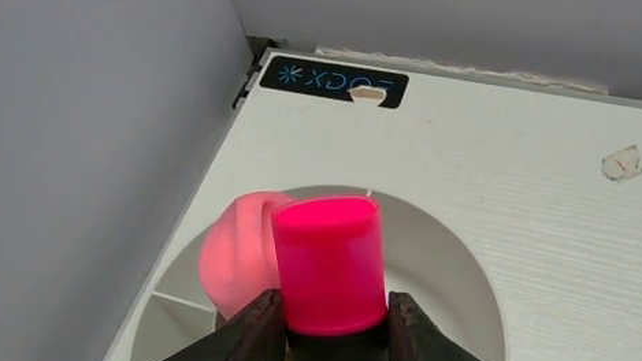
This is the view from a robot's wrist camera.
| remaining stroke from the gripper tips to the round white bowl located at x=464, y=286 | 5.2 cm. |
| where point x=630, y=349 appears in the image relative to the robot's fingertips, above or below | Below. |
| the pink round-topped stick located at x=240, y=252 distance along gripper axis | 1.1 cm. |
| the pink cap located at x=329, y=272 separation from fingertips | 2.3 cm. |
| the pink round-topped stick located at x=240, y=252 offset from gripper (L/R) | Left: 2.7 cm. |
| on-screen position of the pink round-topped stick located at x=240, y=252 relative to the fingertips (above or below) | Above. |
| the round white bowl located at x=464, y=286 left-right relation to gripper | Right. |
